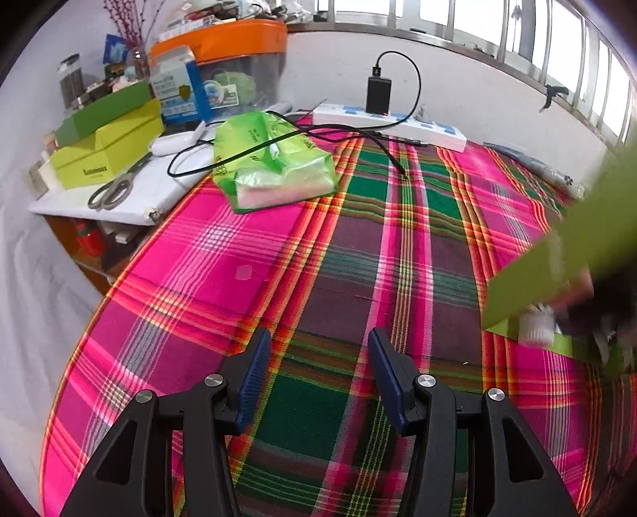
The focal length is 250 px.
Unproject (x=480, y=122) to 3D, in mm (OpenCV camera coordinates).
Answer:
(400, -365, 423)

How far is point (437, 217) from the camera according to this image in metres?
0.192

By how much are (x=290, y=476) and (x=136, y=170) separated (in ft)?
1.338

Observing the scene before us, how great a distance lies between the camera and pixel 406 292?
5.71 inches

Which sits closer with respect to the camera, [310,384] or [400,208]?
[310,384]

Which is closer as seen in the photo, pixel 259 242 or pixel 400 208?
pixel 259 242

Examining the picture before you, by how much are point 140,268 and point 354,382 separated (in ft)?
0.563

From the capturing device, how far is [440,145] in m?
0.317

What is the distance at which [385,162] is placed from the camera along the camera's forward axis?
260 millimetres

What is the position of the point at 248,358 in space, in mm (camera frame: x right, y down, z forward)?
(-28, 35, 91)

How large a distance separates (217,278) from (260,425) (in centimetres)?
9.4

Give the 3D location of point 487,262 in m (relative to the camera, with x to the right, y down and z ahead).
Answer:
(0.135, -0.006, 0.162)

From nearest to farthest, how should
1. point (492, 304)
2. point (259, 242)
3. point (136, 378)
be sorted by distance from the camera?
point (136, 378) < point (492, 304) < point (259, 242)

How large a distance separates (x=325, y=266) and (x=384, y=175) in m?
0.143

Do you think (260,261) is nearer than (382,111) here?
Yes

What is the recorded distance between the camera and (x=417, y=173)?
24.2 cm

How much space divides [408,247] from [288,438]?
0.145m

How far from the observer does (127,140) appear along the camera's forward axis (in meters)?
0.257

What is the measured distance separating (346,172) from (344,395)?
0.681 ft

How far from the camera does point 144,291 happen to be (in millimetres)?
142

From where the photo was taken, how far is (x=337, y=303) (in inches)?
5.54

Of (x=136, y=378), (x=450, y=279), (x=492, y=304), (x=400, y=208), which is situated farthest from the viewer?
(x=400, y=208)

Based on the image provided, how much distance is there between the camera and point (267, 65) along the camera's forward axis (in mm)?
374
